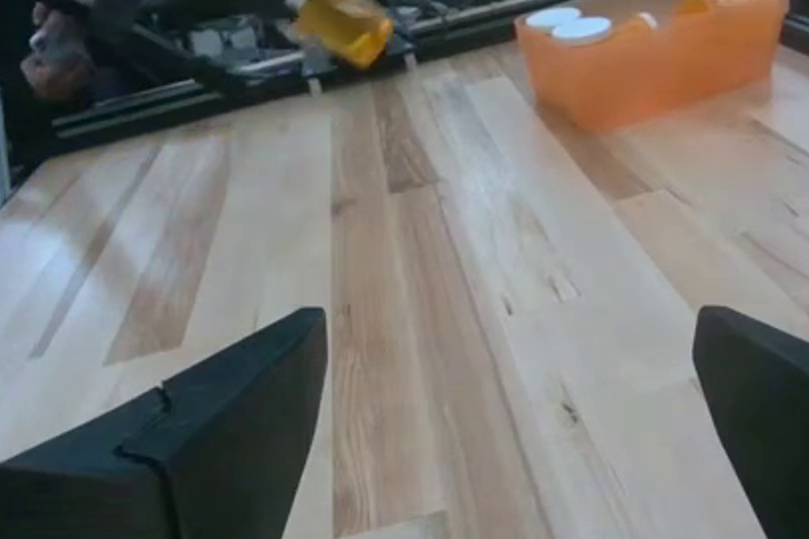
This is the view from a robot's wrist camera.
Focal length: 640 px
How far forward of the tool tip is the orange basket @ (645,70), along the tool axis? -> 394 mm
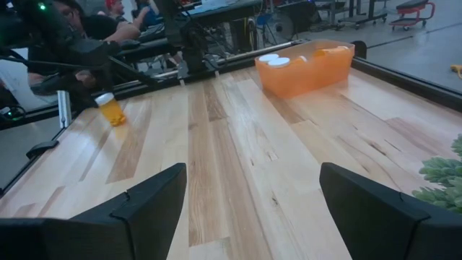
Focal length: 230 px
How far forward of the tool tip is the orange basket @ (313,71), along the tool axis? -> 399 mm
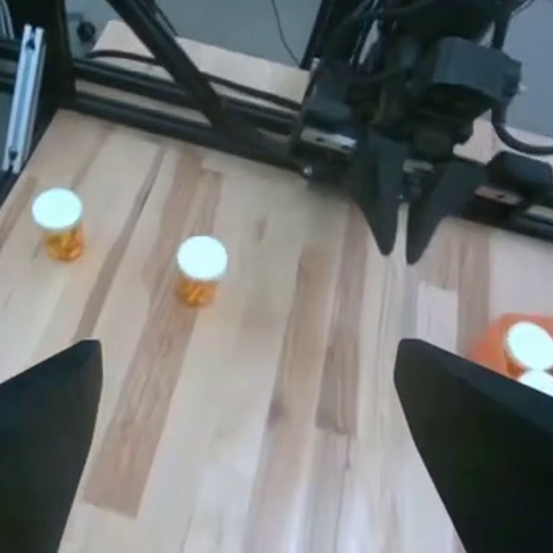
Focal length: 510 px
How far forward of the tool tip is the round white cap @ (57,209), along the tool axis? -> 367 mm
